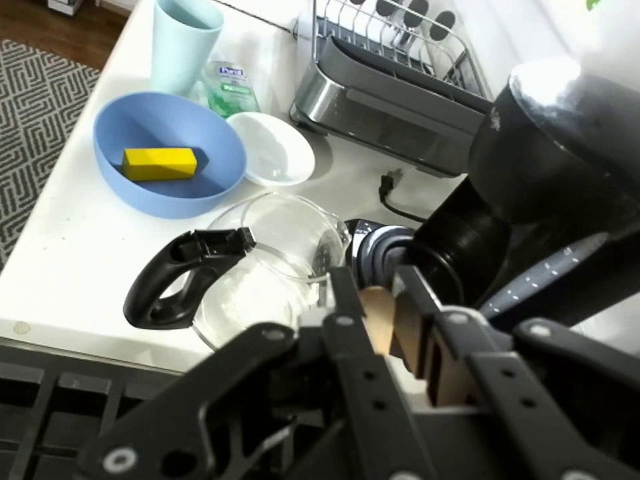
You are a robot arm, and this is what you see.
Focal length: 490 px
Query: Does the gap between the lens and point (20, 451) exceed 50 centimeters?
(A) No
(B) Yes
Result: A
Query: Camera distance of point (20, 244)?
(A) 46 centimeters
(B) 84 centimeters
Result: A
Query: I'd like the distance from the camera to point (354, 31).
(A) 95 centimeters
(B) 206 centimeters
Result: A
